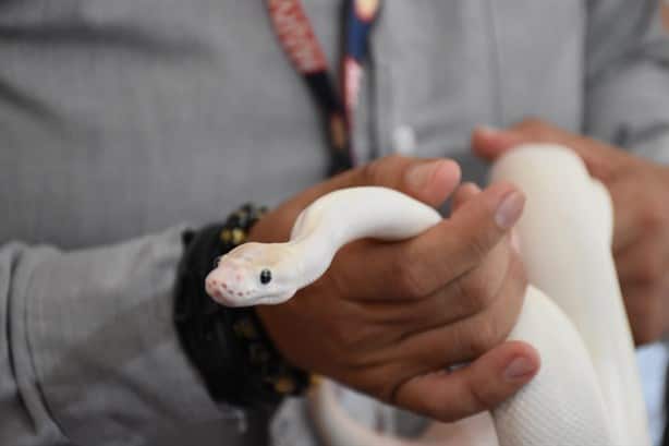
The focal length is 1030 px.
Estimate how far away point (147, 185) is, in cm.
47.9
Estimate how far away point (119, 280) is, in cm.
42.2
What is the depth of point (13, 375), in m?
0.405
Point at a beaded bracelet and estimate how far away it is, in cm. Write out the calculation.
Position in the image: (229, 328)
Edges: (198, 232), (255, 405)
Size in pixels = sqrt((255 - 198)**2 + (405 - 232)**2) = 182 px
Actual size ~ 7.2 cm
Depth = focal length * actual size / size in pixels = 1030 * 7.2 / 182 = 40.7 cm
